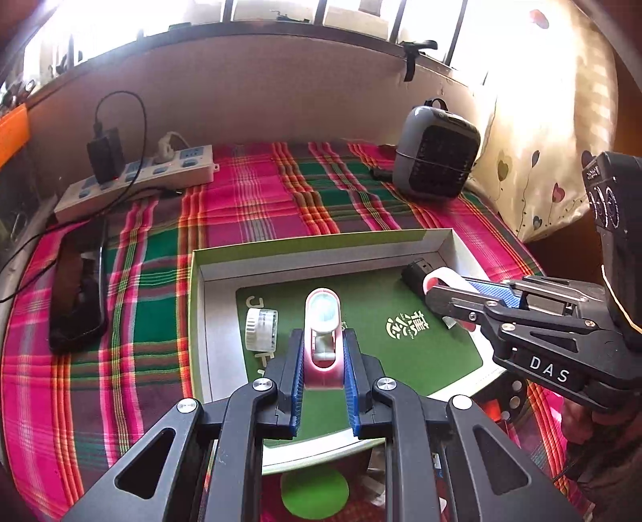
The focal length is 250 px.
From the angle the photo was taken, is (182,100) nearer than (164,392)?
No

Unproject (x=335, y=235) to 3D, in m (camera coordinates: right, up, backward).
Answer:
(0.011, 0.029, -0.190)

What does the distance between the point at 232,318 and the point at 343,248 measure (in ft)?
0.339

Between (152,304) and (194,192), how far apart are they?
0.154m

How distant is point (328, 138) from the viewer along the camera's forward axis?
1.314 ft

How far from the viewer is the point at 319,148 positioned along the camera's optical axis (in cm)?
38.2

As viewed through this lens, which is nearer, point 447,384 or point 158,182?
point 447,384

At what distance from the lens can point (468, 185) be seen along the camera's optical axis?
0.396 metres

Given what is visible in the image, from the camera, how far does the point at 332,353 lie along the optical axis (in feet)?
0.353

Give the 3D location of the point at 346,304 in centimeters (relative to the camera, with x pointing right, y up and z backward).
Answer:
(2.0, -2.5, -19.1)

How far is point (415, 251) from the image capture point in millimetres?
235

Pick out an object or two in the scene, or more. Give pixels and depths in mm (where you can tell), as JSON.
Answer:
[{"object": "green lid", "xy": [315, 492]}, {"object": "black phone", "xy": [80, 293]}, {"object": "green-lined box", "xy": [219, 305], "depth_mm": 172}, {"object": "small white jar", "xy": [262, 331], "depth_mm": 140}, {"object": "grey heater", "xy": [435, 155], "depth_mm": 267}, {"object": "round lens", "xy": [323, 329], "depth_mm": 112}]

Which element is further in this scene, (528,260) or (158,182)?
(528,260)

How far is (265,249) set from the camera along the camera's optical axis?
179mm

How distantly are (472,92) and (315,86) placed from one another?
1.205ft

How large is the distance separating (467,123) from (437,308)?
0.267 meters

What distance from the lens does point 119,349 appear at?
5.22 inches

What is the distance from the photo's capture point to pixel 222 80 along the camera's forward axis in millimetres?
265
